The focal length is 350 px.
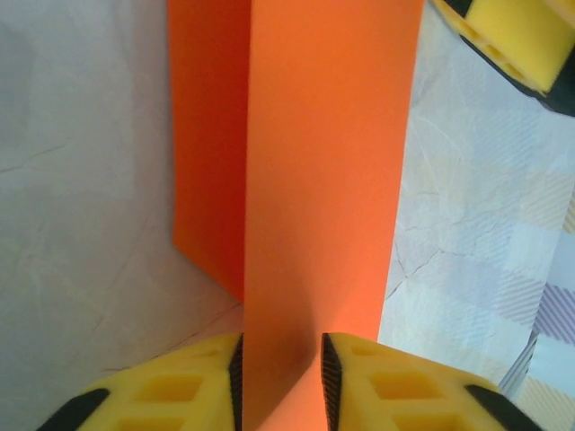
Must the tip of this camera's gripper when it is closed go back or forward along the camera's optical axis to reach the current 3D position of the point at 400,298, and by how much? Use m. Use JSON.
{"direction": "forward", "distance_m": 0.086}

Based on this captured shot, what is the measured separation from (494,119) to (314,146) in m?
0.171

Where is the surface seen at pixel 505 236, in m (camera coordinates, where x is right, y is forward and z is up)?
(0.185, 0.289, -0.016)

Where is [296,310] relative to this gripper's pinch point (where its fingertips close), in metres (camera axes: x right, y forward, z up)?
(0.003, 0.003, 0.010)

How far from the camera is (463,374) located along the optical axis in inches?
2.59

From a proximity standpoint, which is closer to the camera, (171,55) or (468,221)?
(171,55)

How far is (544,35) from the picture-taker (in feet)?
0.374

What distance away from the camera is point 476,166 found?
8.11 inches

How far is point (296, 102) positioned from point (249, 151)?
18mm

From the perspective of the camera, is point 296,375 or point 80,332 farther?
point 296,375

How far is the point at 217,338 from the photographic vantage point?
0.083 metres

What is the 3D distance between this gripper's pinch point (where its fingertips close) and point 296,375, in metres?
0.014

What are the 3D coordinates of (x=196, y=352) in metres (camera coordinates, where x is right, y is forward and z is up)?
(-0.019, 0.076, -0.030)

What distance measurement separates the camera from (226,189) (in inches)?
3.09

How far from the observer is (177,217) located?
0.082 m

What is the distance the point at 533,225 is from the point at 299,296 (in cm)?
35.6

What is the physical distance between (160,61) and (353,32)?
5.3cm

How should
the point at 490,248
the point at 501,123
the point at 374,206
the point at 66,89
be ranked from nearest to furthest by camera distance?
the point at 66,89
the point at 374,206
the point at 501,123
the point at 490,248

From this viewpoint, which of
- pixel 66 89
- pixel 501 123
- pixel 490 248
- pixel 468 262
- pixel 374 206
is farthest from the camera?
pixel 490 248

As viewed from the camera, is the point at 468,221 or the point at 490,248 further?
the point at 490,248

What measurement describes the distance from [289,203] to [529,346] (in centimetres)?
63.4

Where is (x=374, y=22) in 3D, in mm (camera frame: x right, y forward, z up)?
(27, 102, 56)

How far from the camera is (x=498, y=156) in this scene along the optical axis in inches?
8.96

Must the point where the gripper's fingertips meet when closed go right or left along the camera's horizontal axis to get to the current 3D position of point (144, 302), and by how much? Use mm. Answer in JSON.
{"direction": "left", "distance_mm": 33}

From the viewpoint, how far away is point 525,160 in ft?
0.893

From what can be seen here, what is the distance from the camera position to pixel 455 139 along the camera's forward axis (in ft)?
0.579

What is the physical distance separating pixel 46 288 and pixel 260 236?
0.044m
